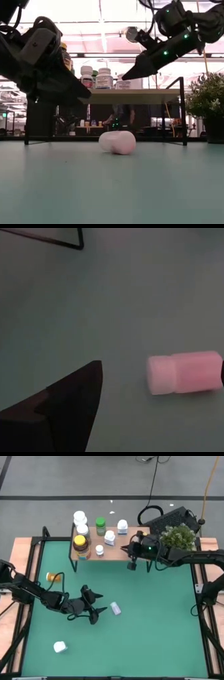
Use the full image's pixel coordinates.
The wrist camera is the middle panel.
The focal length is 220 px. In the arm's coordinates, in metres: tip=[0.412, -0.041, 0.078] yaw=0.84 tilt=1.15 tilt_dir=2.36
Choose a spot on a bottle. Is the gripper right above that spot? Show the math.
Bottle: pixel (185, 372)
Where the gripper would land: (145, 433)
Gap right in the image: about 0.030 m
Gap up in the image: about 0.039 m
Image right, in the arm's axes = (cos(yaw), sin(yaw)) = (cos(0.84), sin(0.84)) = (0.667, 0.745)
Image up, in the arm's axes = (-sin(yaw), cos(yaw)) = (-0.745, 0.667)
Move = gap right * image right + gap up * image up = 0.030 * (0.667, 0.745) + 0.039 * (-0.745, 0.667) = (-0.009, 0.048) m
Target = tip + move = (0.412, -0.041) + (-0.009, 0.048) = (0.403, 0.007) m
Length of the move = sqrt((-0.009)^2 + 0.048^2) = 0.049 m
Lined up (within 0.02 m)? 0.049 >= 0.02, so no
